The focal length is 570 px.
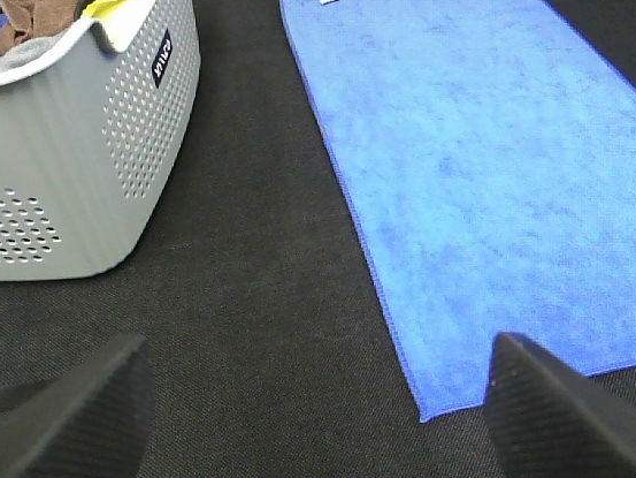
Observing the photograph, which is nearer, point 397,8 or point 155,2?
point 155,2

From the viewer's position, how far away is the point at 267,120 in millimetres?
561

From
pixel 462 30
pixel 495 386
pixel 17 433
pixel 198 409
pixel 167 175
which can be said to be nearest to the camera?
pixel 17 433

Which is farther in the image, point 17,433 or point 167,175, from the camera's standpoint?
point 167,175

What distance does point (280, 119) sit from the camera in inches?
22.14

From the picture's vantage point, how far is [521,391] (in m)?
0.104

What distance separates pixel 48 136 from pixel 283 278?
19.1 cm

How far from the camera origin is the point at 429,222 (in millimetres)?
475

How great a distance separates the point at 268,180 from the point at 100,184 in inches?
6.39

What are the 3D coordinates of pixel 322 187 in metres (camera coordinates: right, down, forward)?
(0.004, -0.046, 0.502)

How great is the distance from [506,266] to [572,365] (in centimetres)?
8.8

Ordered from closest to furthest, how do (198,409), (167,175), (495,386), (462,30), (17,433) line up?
(17,433)
(495,386)
(198,409)
(167,175)
(462,30)

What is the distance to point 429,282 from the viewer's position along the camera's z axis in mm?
436

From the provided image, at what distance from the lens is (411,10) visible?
0.689 meters

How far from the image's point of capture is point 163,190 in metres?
0.501

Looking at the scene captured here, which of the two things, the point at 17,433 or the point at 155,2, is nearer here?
the point at 17,433

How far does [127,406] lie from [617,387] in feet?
1.204

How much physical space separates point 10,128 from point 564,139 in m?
0.461

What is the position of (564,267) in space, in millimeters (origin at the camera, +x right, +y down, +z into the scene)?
(192, 22, 445)

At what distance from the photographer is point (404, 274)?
441 millimetres

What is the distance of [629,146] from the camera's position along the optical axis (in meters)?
0.532

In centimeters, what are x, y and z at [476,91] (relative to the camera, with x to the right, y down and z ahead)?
(16.5, -15.3, 58.7)

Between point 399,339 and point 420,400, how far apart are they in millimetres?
46
